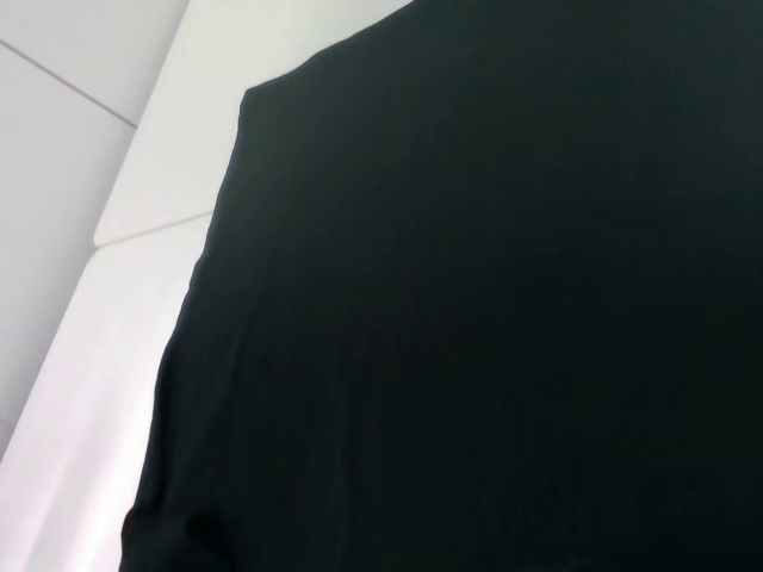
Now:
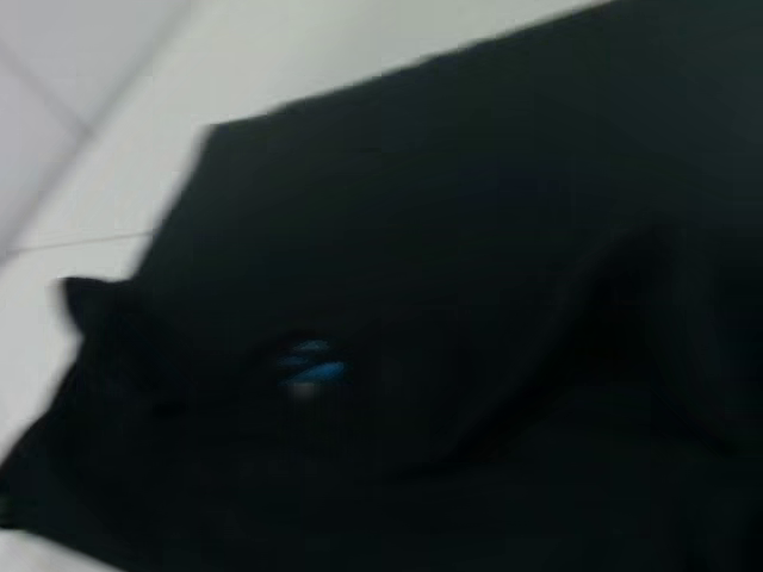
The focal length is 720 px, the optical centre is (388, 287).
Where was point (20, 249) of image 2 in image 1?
[101, 244]
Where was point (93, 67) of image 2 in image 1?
[136, 50]
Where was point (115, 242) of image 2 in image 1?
[188, 224]
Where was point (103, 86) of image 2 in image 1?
[149, 68]
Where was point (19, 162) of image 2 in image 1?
[85, 159]
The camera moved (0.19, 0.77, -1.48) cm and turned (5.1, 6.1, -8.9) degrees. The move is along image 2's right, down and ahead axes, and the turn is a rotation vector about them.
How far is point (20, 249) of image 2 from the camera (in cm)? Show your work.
Same point in image 1: (101, 244)
Lens distortion: small
Corrected for the turn = (101, 244) rotated by (-5.1, -6.1, 8.9) degrees = (15, 255)
Disparity in y = 255 - 249 = 6 px, too small to triangulate
Estimated depth: about 82.2 cm
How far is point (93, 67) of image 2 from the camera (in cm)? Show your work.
Same point in image 1: (136, 50)
Lens distortion: small
Corrected for the turn = (136, 50) rotated by (-5.1, -6.1, 8.9) degrees = (91, 69)
Disparity in x = 91 - 93 = -2 px, too small to triangulate
Estimated depth: about 95.4 cm
